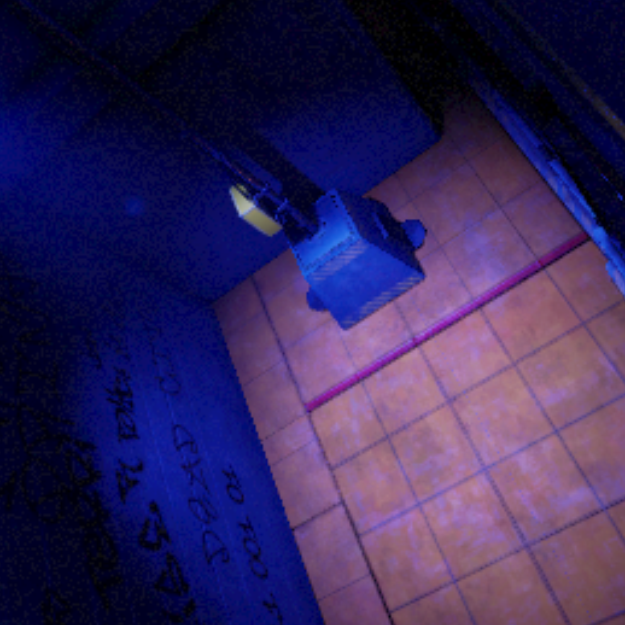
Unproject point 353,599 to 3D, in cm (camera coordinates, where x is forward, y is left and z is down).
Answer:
(762, -32, 263)

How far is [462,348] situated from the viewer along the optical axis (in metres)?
7.83

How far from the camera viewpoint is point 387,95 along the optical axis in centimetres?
781

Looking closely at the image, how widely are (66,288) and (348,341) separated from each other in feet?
10.2

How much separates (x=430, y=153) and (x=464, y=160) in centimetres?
42

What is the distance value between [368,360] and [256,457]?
61.5 inches

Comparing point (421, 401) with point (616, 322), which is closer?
point (616, 322)

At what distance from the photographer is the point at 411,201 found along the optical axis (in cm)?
862

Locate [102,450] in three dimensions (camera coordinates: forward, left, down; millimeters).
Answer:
(6160, 1714, 1087)

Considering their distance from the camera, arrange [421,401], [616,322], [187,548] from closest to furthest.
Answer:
1. [187,548]
2. [616,322]
3. [421,401]

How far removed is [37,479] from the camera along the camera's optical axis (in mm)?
5348

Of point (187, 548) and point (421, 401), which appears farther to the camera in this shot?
point (421, 401)

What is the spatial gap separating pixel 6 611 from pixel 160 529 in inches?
71.3

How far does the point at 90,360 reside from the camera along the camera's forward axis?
668 centimetres

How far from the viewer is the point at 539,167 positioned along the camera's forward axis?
764 cm

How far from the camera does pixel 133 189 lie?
7549mm

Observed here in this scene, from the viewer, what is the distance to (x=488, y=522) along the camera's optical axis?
23.7 feet

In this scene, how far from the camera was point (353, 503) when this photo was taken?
311 inches

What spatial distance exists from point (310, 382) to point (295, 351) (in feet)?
1.38

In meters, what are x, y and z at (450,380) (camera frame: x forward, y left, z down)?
(7.80, -1.26, 0.61)

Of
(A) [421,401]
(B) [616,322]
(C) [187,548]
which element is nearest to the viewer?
(C) [187,548]

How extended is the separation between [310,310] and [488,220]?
85.0 inches
